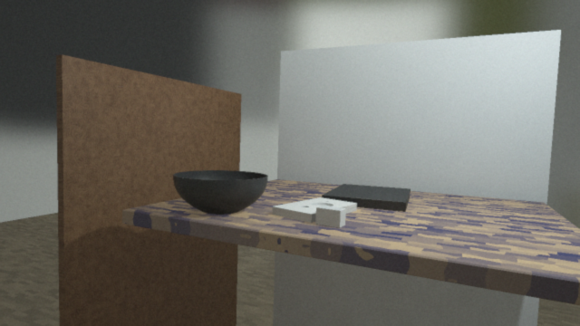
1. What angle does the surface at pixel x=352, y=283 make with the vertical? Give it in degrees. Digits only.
0
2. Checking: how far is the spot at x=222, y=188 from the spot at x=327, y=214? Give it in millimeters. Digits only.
195
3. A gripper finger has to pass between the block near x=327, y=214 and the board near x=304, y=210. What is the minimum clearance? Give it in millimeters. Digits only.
8
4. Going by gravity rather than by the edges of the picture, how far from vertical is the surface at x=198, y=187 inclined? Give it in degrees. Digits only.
11
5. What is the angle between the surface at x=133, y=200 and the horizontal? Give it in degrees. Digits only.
90
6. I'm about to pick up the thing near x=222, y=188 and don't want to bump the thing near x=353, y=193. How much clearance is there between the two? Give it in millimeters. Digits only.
156
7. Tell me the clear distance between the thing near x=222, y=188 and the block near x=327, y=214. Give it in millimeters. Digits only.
121
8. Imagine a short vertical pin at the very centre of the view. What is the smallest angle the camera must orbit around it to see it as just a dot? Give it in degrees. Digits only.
86
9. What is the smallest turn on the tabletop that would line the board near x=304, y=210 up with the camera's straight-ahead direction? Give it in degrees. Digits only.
39
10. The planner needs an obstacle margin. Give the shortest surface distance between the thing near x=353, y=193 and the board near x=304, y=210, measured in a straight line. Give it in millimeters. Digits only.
7
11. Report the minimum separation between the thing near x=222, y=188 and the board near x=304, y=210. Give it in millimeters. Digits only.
32
